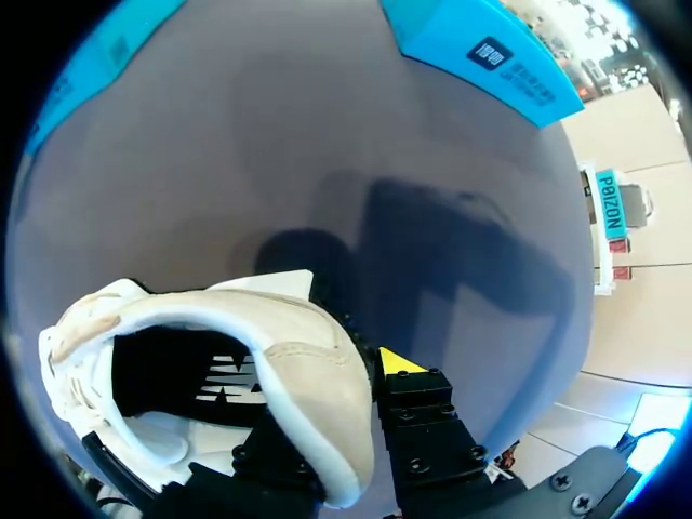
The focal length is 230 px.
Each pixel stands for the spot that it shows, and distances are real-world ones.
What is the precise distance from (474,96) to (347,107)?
0.719ft

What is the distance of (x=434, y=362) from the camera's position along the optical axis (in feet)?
0.637

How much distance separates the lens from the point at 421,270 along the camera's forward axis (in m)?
0.191

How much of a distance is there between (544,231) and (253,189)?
395 millimetres

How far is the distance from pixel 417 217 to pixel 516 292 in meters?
0.173

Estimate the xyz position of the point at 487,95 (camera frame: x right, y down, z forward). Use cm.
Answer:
(20.6, -27.9, 25.1)

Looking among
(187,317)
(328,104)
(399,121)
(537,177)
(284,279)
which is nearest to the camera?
(187,317)

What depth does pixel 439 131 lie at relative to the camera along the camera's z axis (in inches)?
8.14

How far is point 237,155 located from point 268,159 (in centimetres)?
2.7

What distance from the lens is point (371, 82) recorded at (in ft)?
0.599

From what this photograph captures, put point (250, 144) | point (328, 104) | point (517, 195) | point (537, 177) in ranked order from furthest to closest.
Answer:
point (537, 177), point (517, 195), point (328, 104), point (250, 144)

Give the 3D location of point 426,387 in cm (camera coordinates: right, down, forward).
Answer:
(2.6, 4.9, 8.0)

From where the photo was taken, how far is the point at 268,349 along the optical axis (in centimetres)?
6.3

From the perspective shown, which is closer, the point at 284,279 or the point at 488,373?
the point at 284,279

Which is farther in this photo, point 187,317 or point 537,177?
point 537,177

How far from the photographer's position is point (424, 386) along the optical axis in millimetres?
80

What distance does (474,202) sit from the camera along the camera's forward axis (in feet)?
0.711

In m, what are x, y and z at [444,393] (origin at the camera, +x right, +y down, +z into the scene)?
(0.034, 0.052, 0.077)

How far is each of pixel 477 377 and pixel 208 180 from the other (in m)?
0.328

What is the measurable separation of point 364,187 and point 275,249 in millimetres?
85

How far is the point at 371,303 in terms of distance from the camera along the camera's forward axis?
0.176 meters

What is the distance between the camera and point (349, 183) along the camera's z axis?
0.565ft

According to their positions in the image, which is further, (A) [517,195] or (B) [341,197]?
(A) [517,195]
